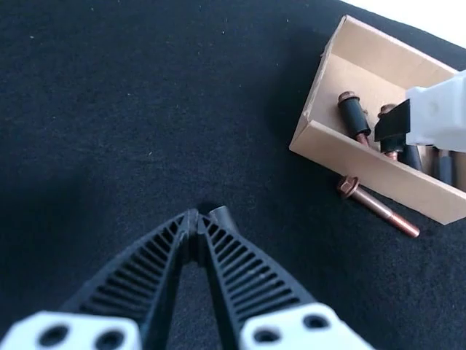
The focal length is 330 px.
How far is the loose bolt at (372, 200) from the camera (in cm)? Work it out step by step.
Real size ≈ 6.8 cm
Edge pixels: (340, 181), (417, 227)
Size in the image = √((417 − 340)² + (227 − 181)²) = 90 px
Distance = focal length × real size / size in the image = 330 × 6.8 / 90 = 24.9 cm
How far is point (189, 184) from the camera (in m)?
0.241
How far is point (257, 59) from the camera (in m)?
0.311
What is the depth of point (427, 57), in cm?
30.5
